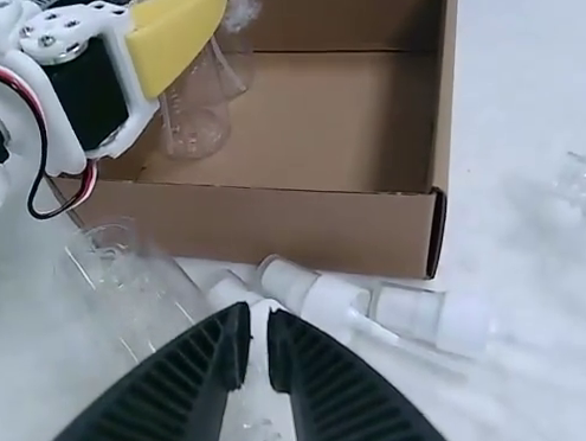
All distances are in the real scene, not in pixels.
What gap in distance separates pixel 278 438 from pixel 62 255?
0.532 feet

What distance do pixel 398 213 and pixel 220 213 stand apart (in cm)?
8.2

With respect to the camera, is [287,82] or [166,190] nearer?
[166,190]

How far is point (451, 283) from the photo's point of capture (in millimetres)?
259

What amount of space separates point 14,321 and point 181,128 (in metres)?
0.147

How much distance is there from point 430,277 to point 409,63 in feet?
0.576

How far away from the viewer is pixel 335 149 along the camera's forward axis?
1.101 feet

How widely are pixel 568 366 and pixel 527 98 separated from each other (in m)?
0.179

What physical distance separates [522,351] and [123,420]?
0.194 metres

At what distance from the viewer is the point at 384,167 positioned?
0.323 m

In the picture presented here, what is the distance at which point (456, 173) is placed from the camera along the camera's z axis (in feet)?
0.997

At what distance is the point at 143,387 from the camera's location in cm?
10.3

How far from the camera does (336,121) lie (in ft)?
1.153

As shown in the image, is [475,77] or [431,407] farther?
[475,77]

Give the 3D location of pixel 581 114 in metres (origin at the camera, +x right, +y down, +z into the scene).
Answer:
(0.171, -0.063, 0.325)

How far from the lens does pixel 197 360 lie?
0.115 m

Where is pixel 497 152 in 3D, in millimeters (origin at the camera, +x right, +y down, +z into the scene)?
(117, -39, 312)

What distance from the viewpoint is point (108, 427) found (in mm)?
91

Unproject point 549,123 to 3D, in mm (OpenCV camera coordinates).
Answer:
(152, -57, 324)

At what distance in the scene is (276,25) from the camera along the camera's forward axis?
37.5 centimetres
